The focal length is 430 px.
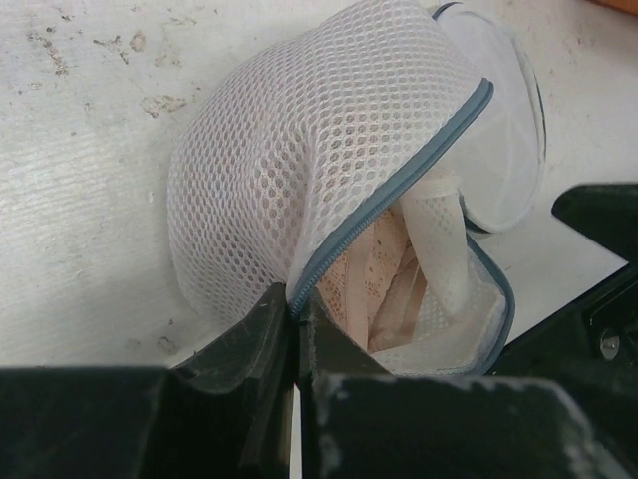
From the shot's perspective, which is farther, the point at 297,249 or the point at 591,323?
the point at 591,323

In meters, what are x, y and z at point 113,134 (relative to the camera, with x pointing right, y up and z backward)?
(-0.100, 0.051, -0.207)

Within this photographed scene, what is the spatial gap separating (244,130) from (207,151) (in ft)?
0.066

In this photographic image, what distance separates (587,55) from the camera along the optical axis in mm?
397

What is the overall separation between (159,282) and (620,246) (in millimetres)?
198

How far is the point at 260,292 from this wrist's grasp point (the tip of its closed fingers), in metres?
0.018

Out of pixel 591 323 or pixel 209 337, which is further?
pixel 591 323

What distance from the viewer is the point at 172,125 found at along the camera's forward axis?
0.724 feet

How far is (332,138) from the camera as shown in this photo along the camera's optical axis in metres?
0.130

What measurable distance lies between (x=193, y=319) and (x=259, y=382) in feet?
0.535

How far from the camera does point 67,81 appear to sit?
19.8 cm

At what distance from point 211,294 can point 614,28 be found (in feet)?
1.529

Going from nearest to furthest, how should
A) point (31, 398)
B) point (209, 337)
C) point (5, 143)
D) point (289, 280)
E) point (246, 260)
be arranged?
point (31, 398) < point (289, 280) < point (246, 260) < point (5, 143) < point (209, 337)

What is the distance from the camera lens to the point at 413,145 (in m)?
0.123

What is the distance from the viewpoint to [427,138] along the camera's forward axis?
0.124 metres

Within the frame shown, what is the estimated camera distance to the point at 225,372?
0.246 feet

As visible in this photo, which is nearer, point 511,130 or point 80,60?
point 80,60

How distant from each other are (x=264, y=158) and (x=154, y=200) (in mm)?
97

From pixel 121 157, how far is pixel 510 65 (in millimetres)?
283

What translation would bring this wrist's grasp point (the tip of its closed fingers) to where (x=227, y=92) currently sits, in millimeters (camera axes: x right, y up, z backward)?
(-28, 77, -21)

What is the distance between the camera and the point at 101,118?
20.5 cm

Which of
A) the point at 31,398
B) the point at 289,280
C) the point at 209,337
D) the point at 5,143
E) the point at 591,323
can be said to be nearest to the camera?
the point at 31,398

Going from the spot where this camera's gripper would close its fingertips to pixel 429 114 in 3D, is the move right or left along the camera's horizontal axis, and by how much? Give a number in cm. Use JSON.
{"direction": "right", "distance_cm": 4.0}

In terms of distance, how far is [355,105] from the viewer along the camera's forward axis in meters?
0.133

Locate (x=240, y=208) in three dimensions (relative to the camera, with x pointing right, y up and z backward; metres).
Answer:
(-0.027, 0.011, -0.150)

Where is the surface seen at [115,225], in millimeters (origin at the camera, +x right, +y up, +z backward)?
(-99, 7, -207)

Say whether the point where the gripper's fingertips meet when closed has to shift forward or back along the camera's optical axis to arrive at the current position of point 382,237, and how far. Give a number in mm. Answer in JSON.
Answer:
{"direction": "forward", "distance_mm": 71}
